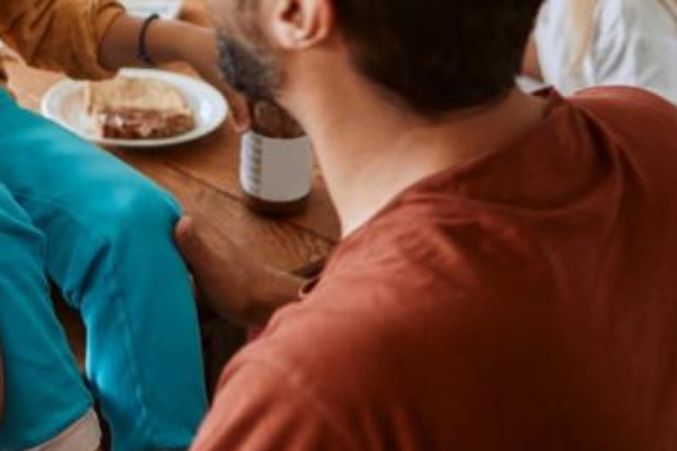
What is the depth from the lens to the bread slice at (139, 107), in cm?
176.0
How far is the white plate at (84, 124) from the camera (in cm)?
178.4
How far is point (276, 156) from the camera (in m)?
1.559
